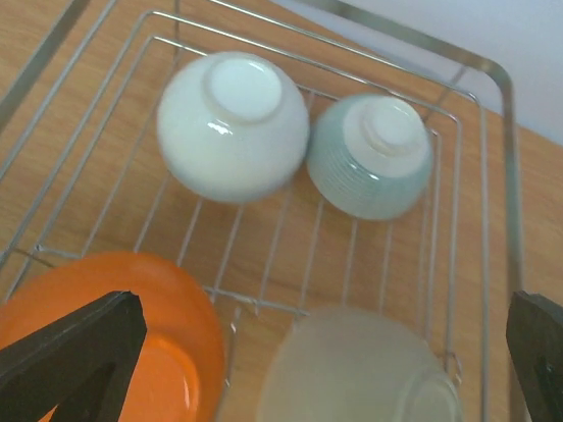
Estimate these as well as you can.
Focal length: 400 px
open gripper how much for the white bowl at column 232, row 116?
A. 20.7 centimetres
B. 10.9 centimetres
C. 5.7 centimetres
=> B
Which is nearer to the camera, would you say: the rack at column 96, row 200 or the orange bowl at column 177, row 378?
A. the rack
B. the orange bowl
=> B
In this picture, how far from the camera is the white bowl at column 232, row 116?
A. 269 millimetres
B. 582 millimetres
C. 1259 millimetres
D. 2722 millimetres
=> A
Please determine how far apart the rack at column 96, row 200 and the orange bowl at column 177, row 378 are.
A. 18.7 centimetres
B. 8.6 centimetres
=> A
